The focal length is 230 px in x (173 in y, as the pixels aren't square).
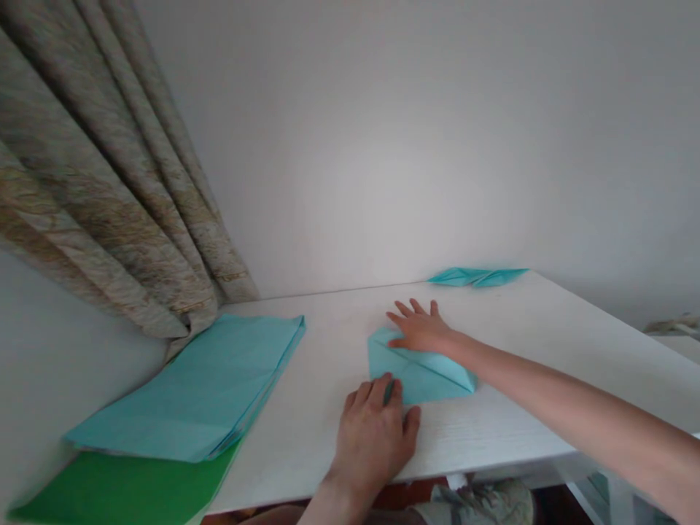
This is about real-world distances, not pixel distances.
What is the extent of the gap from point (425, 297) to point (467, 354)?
0.844 ft

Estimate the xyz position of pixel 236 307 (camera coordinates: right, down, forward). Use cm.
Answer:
(-29.5, 15.7, 65.6)

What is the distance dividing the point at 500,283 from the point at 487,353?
1.156ft

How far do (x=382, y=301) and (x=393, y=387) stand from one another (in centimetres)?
27.2

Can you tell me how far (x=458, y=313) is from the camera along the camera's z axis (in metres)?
0.49

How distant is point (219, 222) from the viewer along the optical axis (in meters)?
0.52

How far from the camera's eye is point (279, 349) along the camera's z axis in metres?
0.47

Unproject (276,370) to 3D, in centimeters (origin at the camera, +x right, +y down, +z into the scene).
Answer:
(-12.5, 24.8, 42.8)

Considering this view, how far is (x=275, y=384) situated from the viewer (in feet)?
1.34

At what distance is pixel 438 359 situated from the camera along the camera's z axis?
0.38 metres

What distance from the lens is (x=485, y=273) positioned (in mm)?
595

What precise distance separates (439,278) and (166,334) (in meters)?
0.62

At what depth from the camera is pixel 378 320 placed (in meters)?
0.52

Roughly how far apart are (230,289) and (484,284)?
26.49 inches

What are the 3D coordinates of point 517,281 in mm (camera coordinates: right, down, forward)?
(455, 67, 562)

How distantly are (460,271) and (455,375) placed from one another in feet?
1.25

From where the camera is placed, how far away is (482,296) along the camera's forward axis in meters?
0.53

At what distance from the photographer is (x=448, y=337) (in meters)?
0.35

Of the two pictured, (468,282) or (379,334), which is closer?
(379,334)
